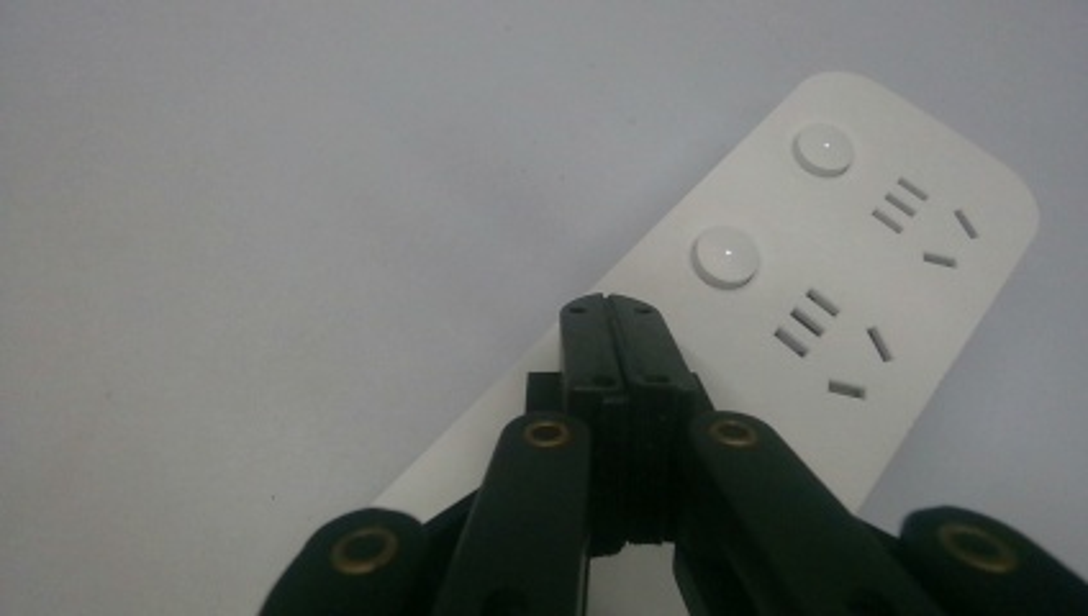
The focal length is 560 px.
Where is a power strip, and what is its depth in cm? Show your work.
Position in the image: (822, 268)
Edges: (713, 170), (953, 358)
Apparent size = √((953 − 713)² + (358 − 170)²) = 305 px
True size ≈ 6.4 cm
Distance from the camera = focal length × true size / apparent size = 560 × 6.4 / 305 = 11.8 cm
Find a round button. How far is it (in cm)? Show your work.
Position in the image: (822, 145)
Edges: (796, 137), (849, 163)
Apparent size = √((849 − 796)² + (163 − 137)²) = 59 px
True size ≈ 1.4 cm
Distance from the camera = focal length × true size / apparent size = 560 × 1.4 / 59 = 13.3 cm
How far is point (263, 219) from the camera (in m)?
0.153
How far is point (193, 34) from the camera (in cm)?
17.8
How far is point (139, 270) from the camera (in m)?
0.145
